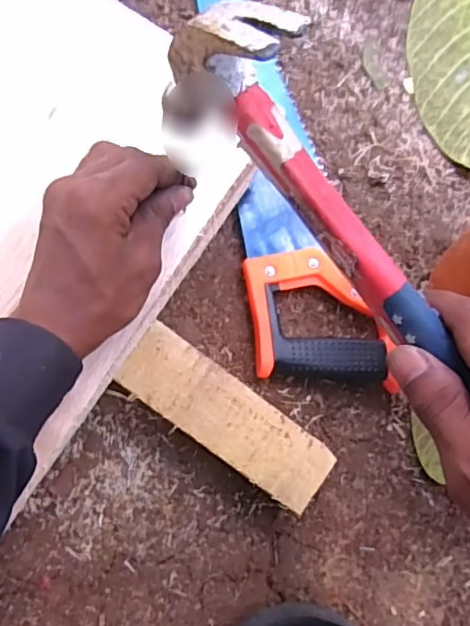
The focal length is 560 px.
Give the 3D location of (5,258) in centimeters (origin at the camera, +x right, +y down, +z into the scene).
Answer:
(-14.9, -3.5, 35.9)

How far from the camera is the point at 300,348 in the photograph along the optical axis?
18.05 inches

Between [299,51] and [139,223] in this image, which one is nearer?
[139,223]

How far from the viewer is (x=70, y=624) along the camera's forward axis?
407mm

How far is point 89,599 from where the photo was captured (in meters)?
0.413

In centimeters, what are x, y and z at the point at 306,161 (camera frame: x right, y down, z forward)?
(2.9, -6.2, 24.1)

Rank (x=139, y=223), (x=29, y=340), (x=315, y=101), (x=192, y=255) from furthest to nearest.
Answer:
(x=315, y=101) > (x=192, y=255) > (x=139, y=223) > (x=29, y=340)

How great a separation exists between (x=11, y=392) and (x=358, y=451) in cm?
31.0

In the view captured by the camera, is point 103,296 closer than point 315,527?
Yes

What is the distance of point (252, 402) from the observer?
0.425 metres

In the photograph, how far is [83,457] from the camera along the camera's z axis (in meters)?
0.432

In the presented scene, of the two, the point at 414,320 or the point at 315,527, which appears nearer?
the point at 414,320

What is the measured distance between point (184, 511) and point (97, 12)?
37.8 cm

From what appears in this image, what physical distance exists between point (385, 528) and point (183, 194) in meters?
0.324

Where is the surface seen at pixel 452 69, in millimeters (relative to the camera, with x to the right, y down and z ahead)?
(197, -220, 546)

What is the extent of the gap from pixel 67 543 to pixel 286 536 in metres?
0.178

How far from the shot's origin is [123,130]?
396mm

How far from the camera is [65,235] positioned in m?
0.291

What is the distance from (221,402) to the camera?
1.383 feet

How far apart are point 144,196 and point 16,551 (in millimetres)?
293

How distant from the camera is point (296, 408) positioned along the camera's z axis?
46.8cm

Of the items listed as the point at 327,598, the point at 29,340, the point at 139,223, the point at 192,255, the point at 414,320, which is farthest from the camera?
the point at 327,598

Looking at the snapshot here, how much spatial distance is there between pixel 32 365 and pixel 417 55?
0.464 metres
